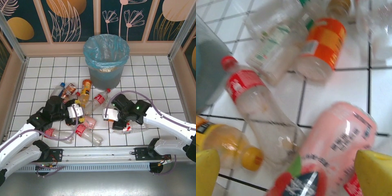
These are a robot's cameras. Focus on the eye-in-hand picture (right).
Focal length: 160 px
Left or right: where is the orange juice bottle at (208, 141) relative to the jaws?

Left

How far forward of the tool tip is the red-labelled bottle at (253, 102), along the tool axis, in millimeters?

153 mm

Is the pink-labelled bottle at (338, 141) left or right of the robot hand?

Right

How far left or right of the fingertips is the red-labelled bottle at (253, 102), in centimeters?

5.1 cm to the left

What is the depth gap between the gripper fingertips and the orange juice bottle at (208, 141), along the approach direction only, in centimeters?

11.5 cm

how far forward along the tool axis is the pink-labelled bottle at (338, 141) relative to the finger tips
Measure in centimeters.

5.8 cm

